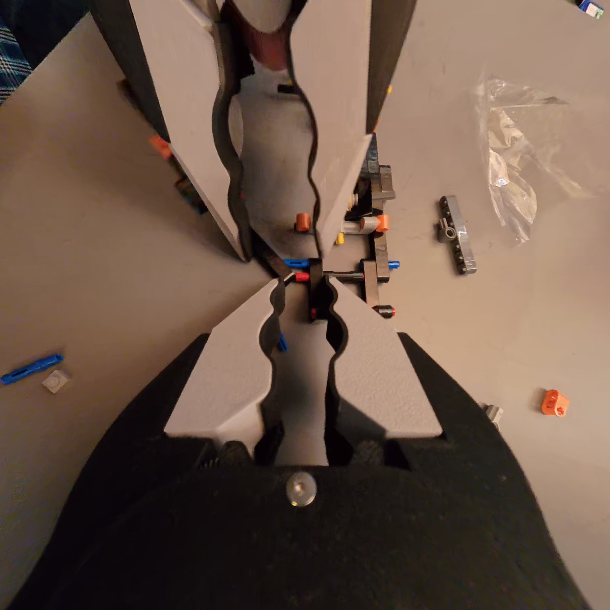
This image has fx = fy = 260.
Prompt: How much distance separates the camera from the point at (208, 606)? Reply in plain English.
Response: 3.7 centimeters.

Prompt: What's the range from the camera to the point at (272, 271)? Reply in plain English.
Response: 15.5 centimeters or so.

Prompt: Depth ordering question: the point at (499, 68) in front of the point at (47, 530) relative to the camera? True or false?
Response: False

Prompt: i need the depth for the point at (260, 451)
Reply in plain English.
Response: Approximately 13.7 centimeters.

